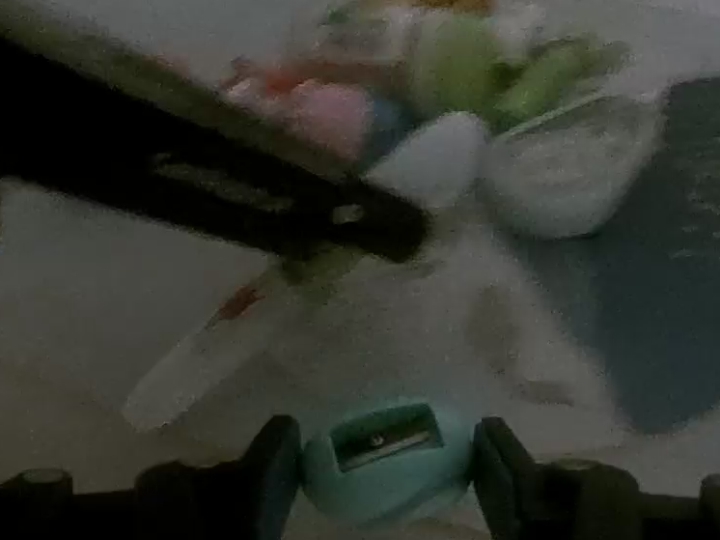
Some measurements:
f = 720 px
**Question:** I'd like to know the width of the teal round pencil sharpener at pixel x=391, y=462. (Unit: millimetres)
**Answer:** 21

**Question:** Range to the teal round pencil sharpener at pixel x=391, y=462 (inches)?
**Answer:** 4.7

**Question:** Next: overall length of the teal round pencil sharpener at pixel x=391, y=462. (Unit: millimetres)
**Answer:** 30

